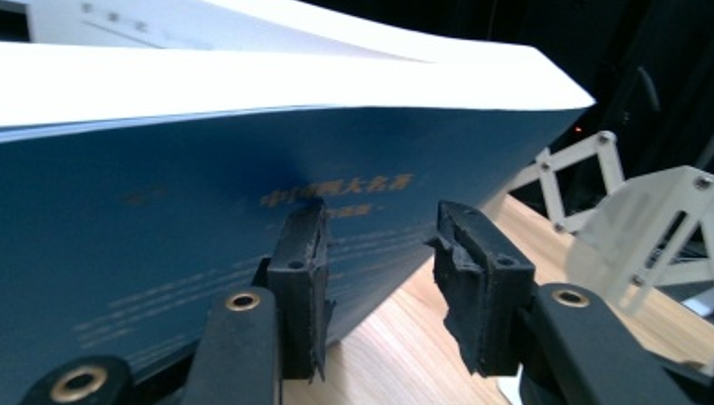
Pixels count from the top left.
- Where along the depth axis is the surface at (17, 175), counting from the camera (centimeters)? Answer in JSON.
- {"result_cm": 6}
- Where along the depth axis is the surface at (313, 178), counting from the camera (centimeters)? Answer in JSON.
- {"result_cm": 11}
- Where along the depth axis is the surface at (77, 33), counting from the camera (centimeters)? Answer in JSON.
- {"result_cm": 17}
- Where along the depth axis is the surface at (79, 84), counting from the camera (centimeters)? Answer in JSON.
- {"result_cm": 7}
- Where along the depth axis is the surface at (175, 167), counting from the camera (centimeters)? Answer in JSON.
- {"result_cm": 8}
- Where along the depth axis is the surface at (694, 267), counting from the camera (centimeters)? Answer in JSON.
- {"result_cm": 30}
